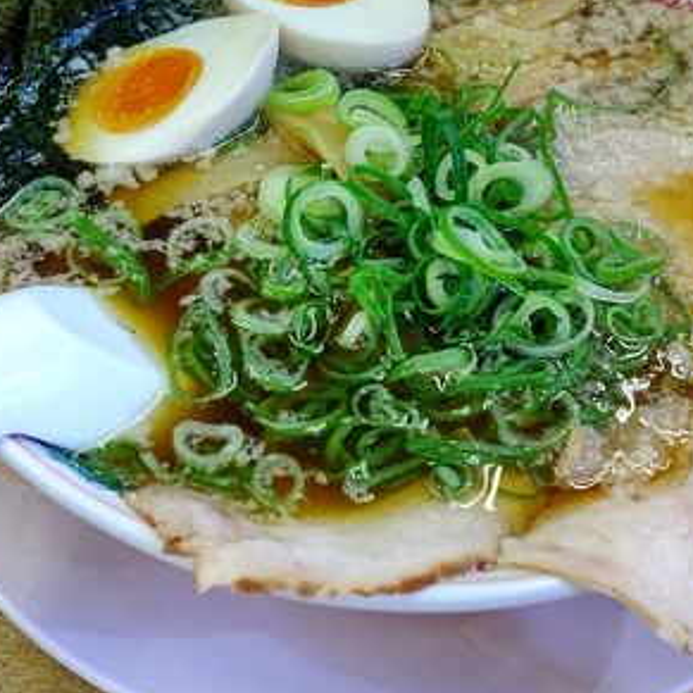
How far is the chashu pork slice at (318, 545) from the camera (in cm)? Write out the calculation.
Edge pixels: (130, 507), (506, 522)
True size ≈ 6.3 cm
Size in the image = √((506 - 130)² + (522 - 507)²) = 376 px
Focal length ≈ 1340 px
Distance from the camera = focal length · true size / size in the image = 1340 · 6.3 / 376 = 22.5 cm
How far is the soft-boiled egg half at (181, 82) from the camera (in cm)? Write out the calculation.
Edge pixels: (57, 143), (279, 55)
True size ≈ 5.5 cm
Size in the image = √((279 - 57)² + (143 - 55)²) = 239 px
Distance from the camera = focal length · true size / size in the image = 1340 · 5.5 / 239 = 30.8 cm
